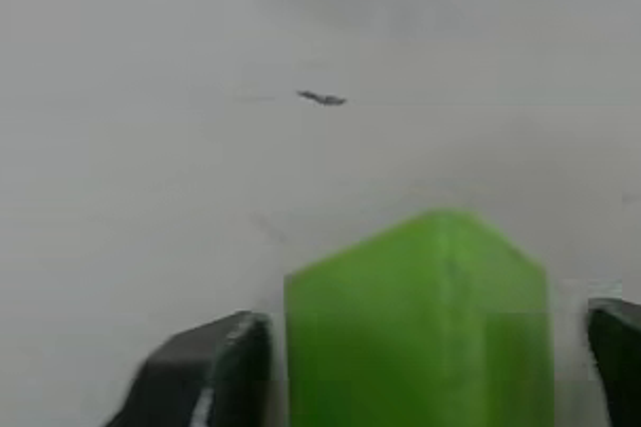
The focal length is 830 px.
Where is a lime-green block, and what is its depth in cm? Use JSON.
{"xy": [419, 347], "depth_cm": 8.6}
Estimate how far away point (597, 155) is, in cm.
10.4
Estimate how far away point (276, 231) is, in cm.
10.2
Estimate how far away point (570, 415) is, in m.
0.097
